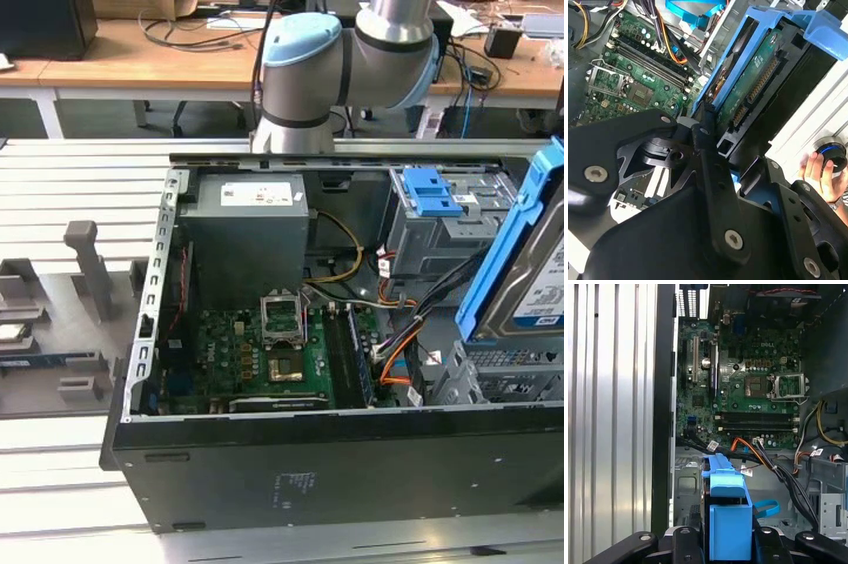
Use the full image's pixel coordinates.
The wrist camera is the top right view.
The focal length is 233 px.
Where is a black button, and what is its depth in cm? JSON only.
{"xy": [833, 154], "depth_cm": 46.8}
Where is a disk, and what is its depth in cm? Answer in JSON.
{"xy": [755, 72], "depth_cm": 12.6}
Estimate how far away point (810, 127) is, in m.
0.487
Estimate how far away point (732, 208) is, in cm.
7.4
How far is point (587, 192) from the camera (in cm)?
6.1
